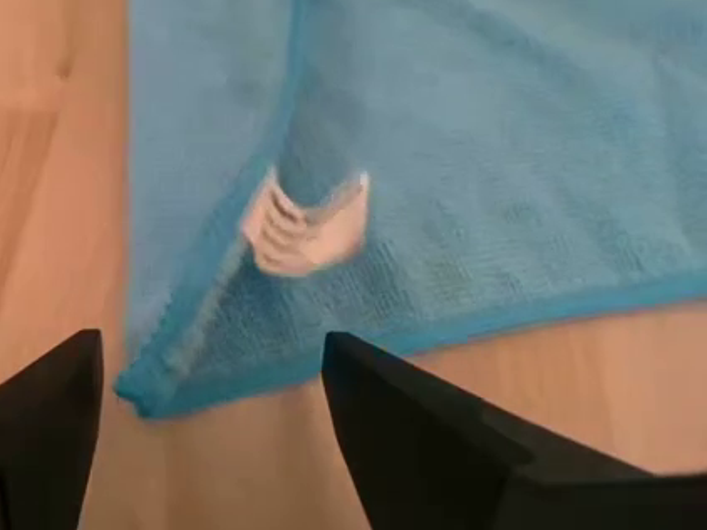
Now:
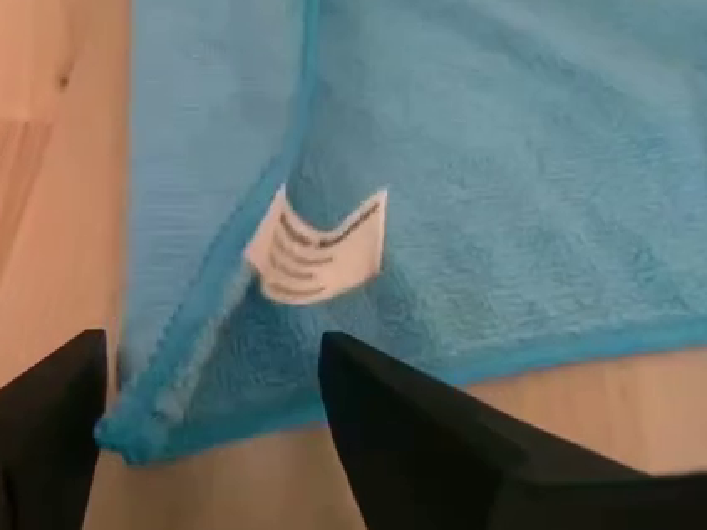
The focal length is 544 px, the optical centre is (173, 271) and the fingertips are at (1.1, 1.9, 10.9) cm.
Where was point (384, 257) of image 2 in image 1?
[369, 233]
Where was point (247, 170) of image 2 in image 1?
[238, 153]
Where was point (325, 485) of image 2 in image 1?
[320, 438]
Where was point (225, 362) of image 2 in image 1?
[223, 327]
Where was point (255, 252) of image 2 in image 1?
[249, 229]
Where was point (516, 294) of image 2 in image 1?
[491, 263]
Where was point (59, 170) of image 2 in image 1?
[65, 156]
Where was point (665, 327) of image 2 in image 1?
[625, 290]
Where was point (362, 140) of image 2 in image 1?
[349, 123]
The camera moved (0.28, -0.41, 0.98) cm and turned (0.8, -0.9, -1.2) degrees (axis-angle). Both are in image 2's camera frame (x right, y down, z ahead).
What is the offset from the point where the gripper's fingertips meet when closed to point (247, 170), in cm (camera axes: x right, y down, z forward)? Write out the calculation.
Match in image 1: (238, 153)
Lens distortion: small
With the camera's turn undone = (238, 153) rotated by (-0.8, 0.9, 1.2) degrees = (249, 162)
Shift in y = 162 - 170 = -8 px, too small to triangulate
Depth: about 13.1 cm
Right of the camera = (x - centre x) * depth / focal length = (247 - 173) * 13.1 / 544 = 1.8 cm
Down from the camera = (y - centre y) * depth / focal length = (170 - 271) * 13.1 / 544 = -2.4 cm
From the fingertips = (right, down, depth) - fingertips = (1.8, -2.4, 13.1) - (1.1, 1.9, 10.9) = (0.7, -4.3, 2.2) cm
Between the fingers? no
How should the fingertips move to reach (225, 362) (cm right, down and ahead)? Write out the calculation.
Match in image 1: (223, 327)
Lens distortion: small
With the camera's turn undone = (223, 327) rotated by (-0.8, 0.9, 1.2) degrees = (230, 336)
Shift in y = 336 - 362 = -26 px
Pixels from centre = 336 - 271 = 65 px
Depth = (focal length * move down - pixels from centre * move ahead) / shift = (544 * (-0.41) - 65 * 0.98) / (-26) = (-223.04 - 63.7) / (-26) = -286.74 / (-26) = 11.0 cm
Right of the camera = (x - centre x) * depth / focal length = (225 - 173) * 11.0 / 544 = 1.1 cm
Down from the camera = (y - centre y) * depth / focal length = (362 - 271) * 11.0 / 544 = 1.8 cm
From the fingertips = (right, down, depth) - fingertips = (1.1, 1.8, 11.0) - (1.1, 1.9, 10.9) = (0.0, -0.1, 0.1) cm
Between the fingers? yes
